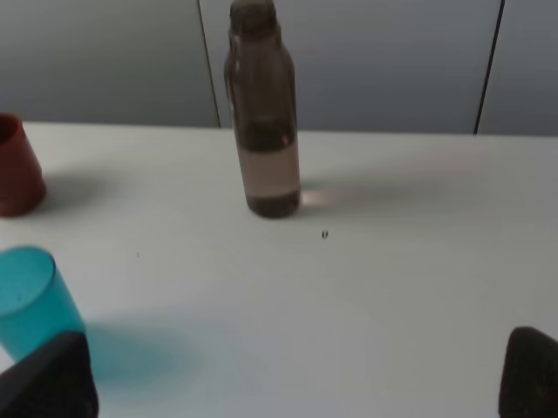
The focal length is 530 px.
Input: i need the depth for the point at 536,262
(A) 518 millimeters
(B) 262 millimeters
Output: (A)
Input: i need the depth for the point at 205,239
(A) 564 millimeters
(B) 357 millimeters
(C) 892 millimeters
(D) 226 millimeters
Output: (A)
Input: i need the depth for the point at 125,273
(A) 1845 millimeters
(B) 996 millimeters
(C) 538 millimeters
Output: (C)
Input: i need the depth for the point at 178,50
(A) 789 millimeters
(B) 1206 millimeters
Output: (A)
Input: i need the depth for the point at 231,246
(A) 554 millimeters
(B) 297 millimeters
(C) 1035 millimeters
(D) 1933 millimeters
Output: (A)
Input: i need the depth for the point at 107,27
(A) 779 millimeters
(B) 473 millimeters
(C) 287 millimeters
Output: (A)
